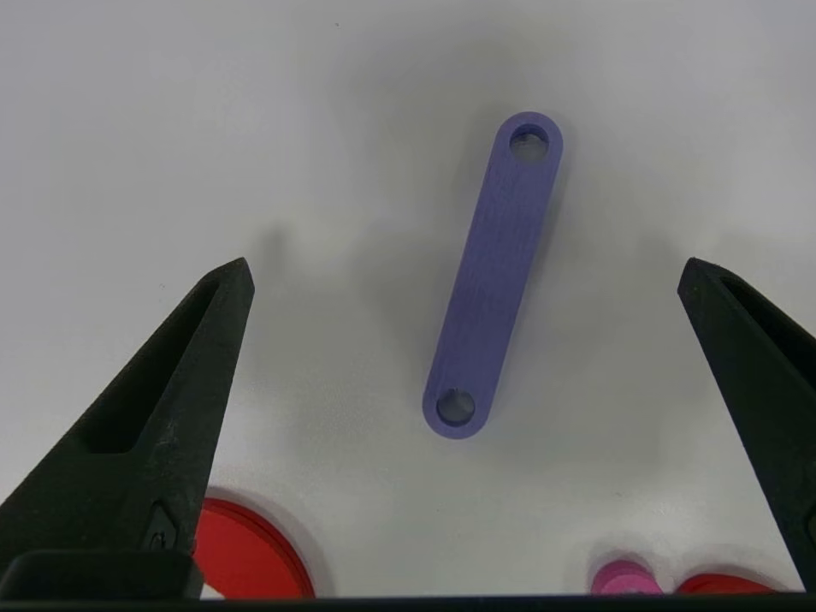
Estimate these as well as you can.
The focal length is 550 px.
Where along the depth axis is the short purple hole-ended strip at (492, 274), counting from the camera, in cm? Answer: 14.4
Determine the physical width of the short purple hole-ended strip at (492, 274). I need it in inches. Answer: 0.7
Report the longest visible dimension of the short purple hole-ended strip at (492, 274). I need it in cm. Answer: 8.8
